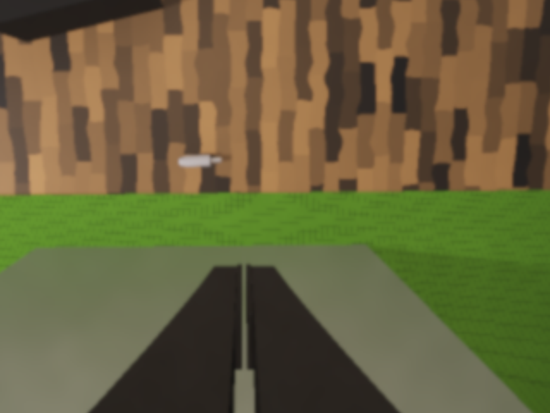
farther one between the plug at pixel (198, 160) and point (444, 198):
point (444, 198)
Distance (the plug at pixel (198, 160), point (76, 133)) (mm):
116
point (519, 28) depth from viewpoint (mm):
407
closest to lens, point (353, 326) or point (286, 6):
point (286, 6)
nearer the camera, point (107, 345) or point (437, 97):
point (437, 97)
point (76, 133) z-depth (mm):
390
